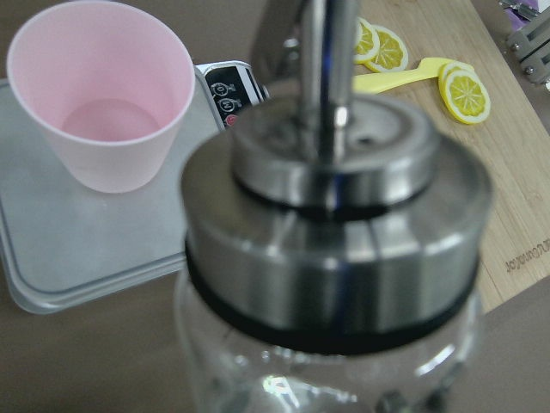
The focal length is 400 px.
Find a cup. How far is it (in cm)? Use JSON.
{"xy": [101, 75], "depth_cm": 21.9}
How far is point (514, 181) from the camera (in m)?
0.390
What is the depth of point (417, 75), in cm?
38.4
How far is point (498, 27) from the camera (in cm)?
48.2
